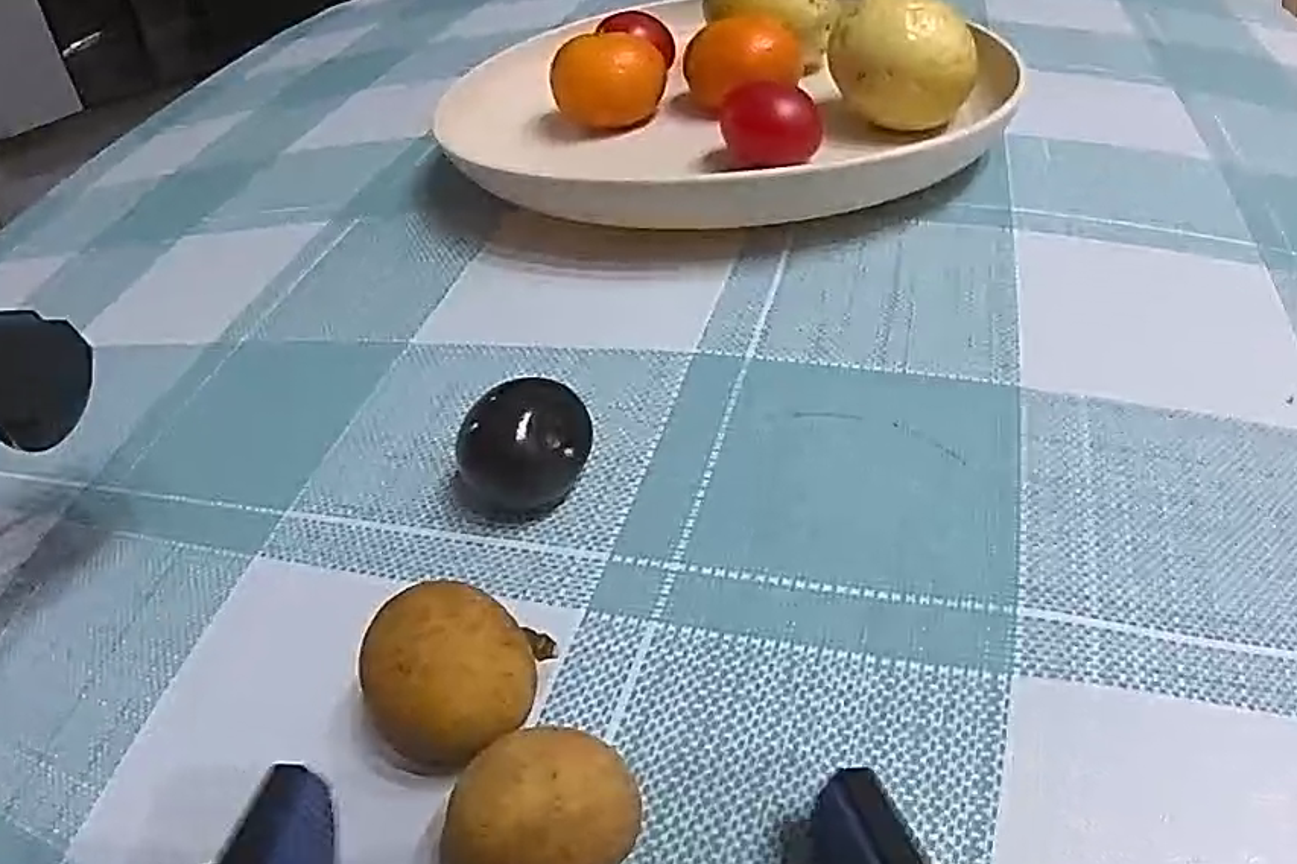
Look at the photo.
Moving the small brown-yellow fruit at (447, 663) only sideways to close the gap with the red tomato at (768, 120), does it go left or right?
A. right
B. left
A

If you reflected this image in a mirror held along its side edge, would the reflection show the red tomato at (768, 120) to the left or right of the small brown-yellow fruit at (447, 663)?
A. left
B. right
A

Sorting objects by depth in ascending order, with depth measured from the camera, which comes last, the dark round fruit at (523, 451) or the small orange mandarin at (607, 79)?
A. the small orange mandarin
B. the dark round fruit
A

